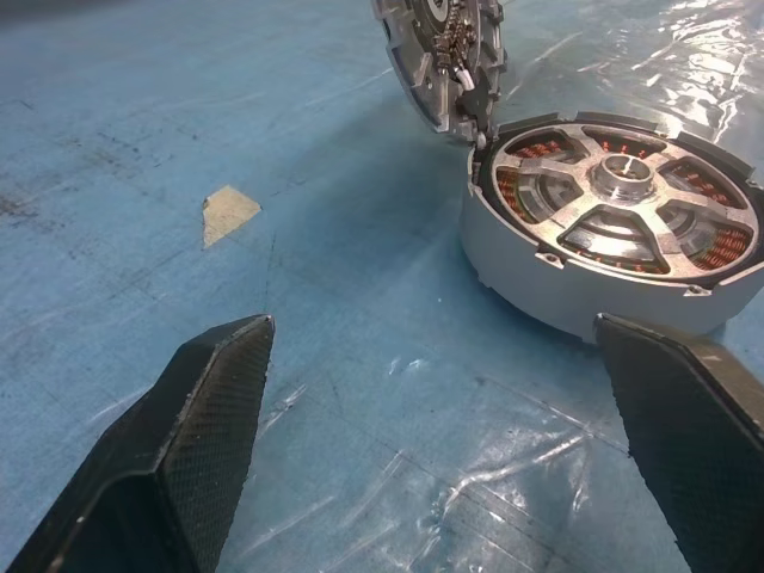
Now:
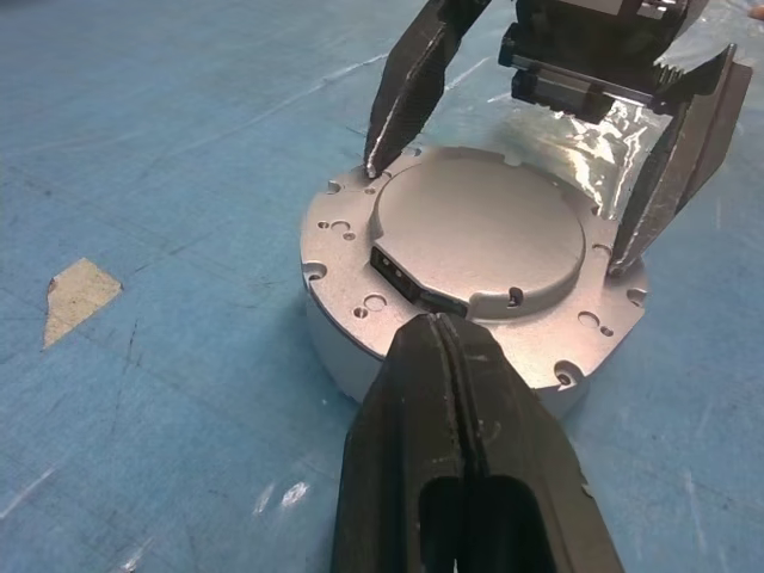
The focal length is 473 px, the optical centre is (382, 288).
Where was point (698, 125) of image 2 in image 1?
out of view
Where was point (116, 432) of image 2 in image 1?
[267, 310]
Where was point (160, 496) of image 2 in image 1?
[307, 356]
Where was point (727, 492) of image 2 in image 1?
out of view
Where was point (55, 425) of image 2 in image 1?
[219, 302]
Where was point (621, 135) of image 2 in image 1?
[716, 101]
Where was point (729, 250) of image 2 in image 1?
out of view
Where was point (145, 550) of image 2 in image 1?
[299, 393]
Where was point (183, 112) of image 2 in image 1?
[299, 77]
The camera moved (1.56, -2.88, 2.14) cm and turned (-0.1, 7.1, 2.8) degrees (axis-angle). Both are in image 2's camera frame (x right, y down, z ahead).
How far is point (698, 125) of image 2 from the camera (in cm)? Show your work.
In image 1: out of view, so can't triangulate
Depth ≈ 12.3 cm
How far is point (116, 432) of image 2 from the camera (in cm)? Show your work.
In image 1: (267, 310)
Lens distortion: small
With the camera's turn undone = (267, 310) rotated by (0.1, -7.1, -2.8) degrees = (204, 317)
Disparity in y = 317 - 432 = -115 px
Pixels from centre = 317 - 288 = 29 px
Depth = (focal length × move down - pixels from centre × move ahead) / disparity = (473 × (-2.88) - 29 × 2.14) / (-115) = (-1362.24 - 62.06) / (-115) = -1424.3 / (-115) = 12.4 cm
